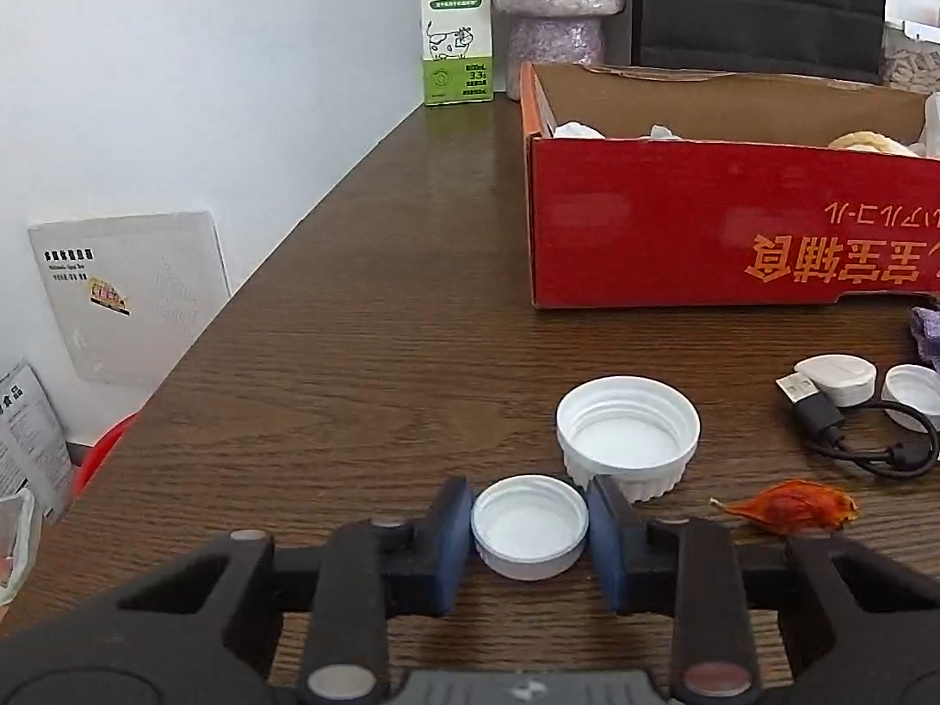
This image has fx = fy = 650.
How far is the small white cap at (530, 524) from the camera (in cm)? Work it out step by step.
Actual span: about 2.6 cm
Edge pixels: (530, 474), (530, 581)
Span in the image = 581 - 474 = 107 px
Depth = focal length * actual span / span in the image = 650 * 2.6 / 107 = 15.8 cm
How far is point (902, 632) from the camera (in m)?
0.061
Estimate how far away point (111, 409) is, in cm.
107.6
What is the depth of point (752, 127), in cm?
44.2
